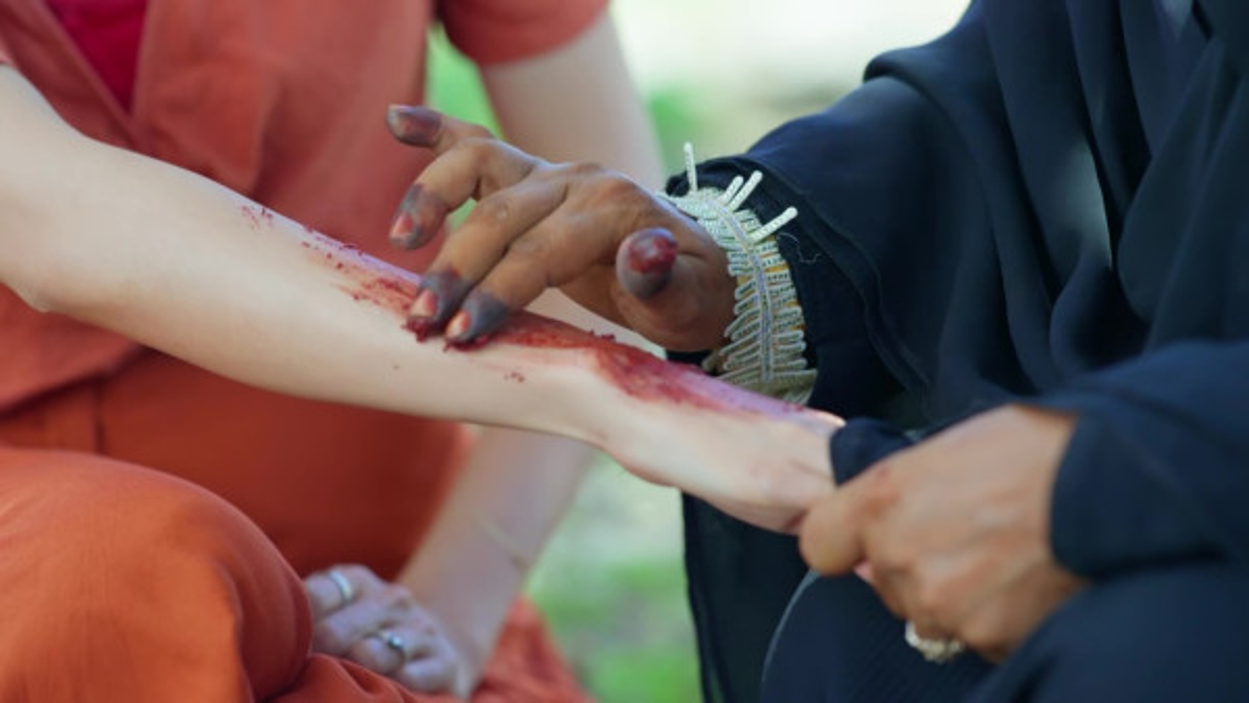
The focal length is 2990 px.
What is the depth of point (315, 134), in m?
1.041
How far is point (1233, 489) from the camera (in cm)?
74.4
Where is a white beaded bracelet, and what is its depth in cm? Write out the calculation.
Location: (754, 292)
Edge pixels: (692, 146), (787, 400)
Span in the image = sqrt((787 - 692)**2 + (400 - 146)**2) = 271 px
Real span ~ 8.5 cm
Depth = focal length * real span / span in the image = 2990 * 8.5 / 271 = 93.8 cm
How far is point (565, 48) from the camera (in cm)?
110.4
